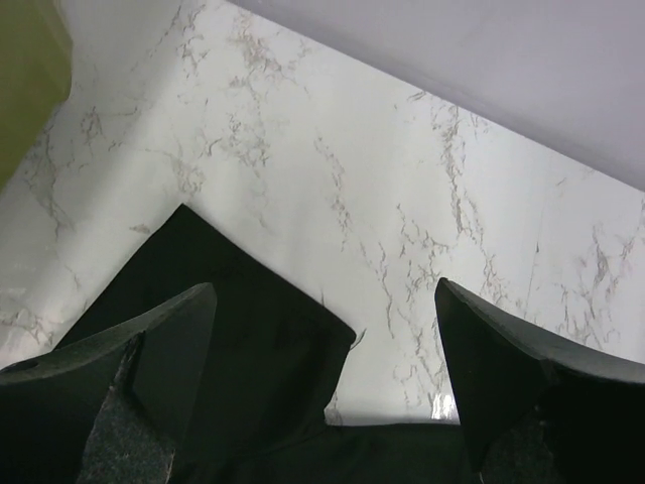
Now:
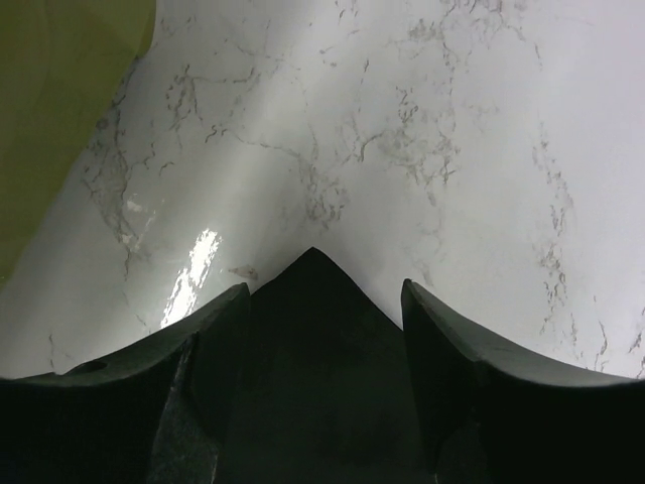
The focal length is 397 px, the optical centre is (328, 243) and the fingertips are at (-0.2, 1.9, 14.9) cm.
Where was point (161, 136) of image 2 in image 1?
[78, 149]
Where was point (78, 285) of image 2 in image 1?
[20, 249]
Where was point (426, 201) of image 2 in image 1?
[254, 175]
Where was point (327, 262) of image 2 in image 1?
[192, 214]
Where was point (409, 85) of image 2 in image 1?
[234, 111]
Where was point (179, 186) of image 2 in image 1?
[92, 178]
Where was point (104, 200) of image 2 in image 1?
[39, 190]
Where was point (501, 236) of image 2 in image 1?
[304, 193]
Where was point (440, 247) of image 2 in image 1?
[268, 202]
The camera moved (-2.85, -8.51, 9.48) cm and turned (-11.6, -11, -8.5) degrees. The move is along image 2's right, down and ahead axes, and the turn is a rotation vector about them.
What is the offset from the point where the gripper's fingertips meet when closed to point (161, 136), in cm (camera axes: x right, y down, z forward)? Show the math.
Same point in image 1: (78, 149)
Lens distortion: small
With the camera's turn undone = (78, 149) rotated by (11.6, 11, 8.5) degrees = (181, 41)
Shift in y = 41 - 136 = -95 px
Pixels from centre = 41 - 243 = -202 px
Depth = (focal length * move down - pixels from centre * move ahead) / shift = (397 * (-8.51) - (-202) * 9.48) / (-95) = (-3378.47 - (-1914.96)) / (-95) = -1463.51 / (-95) = 15.4 cm
Right of the camera = (x - centre x) * depth / focal length = (161 - 328) * 15.4 / 397 = -6.5 cm
Down from the camera = (y - centre y) * depth / focal length = (136 - 243) * 15.4 / 397 = -4.2 cm
Offset = (right, down, depth) - fingertips = (-6.5, -4.2, 15.4) - (-0.2, 1.9, 14.9) = (-6.3, -6.1, 0.5) cm
Is that point where the fingertips would close? no
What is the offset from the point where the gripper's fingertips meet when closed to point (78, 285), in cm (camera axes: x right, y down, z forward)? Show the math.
Same point in image 1: (20, 249)
Lens distortion: small
With the camera's turn undone = (20, 249) rotated by (11.6, 11, 8.5) degrees = (129, 135)
Shift in y = 135 - 285 = -150 px
Pixels from centre = 135 - 243 = -108 px
Depth = (focal length * move down - pixels from centre * move ahead) / shift = (397 * (-8.51) - (-108) * 9.48) / (-150) = (-3378.47 - (-1023.84)) / (-150) = -2354.63 / (-150) = 15.7 cm
Right of the camera = (x - centre x) * depth / focal length = (78 - 328) * 15.7 / 397 = -9.9 cm
Down from the camera = (y - centre y) * depth / focal length = (285 - 243) * 15.7 / 397 = 1.7 cm
Offset = (right, down, depth) - fingertips = (-9.9, 1.7, 15.7) - (-0.2, 1.9, 14.9) = (-9.7, -0.2, 0.8) cm
Is that point where the fingertips would close? no
